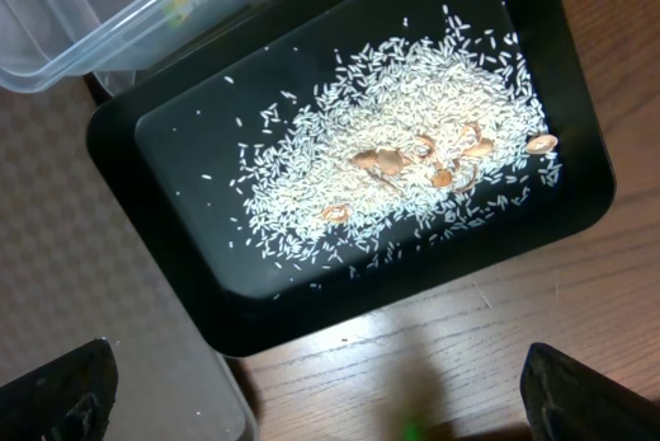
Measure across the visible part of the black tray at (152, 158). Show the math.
True span ≈ 27.0 cm
Edge pixels: (136, 228), (577, 61)
Span in pixels = √((577 − 136)² + (228 − 61)²) = 472 px
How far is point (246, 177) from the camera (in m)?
0.28
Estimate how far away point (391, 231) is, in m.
0.28
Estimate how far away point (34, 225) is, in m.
0.31
